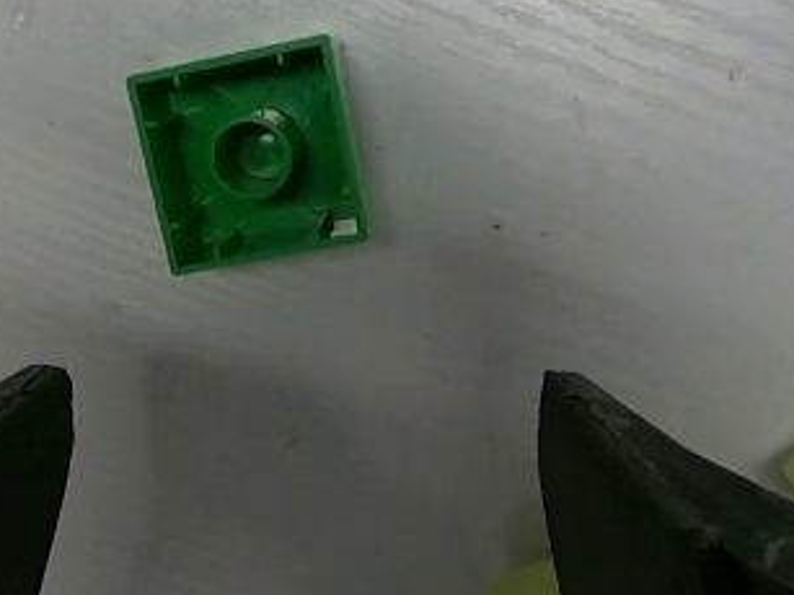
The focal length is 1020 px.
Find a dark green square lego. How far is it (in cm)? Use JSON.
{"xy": [254, 169], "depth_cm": 16.4}
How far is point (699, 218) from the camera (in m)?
0.175
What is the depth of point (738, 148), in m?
0.171
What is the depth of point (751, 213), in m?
0.174
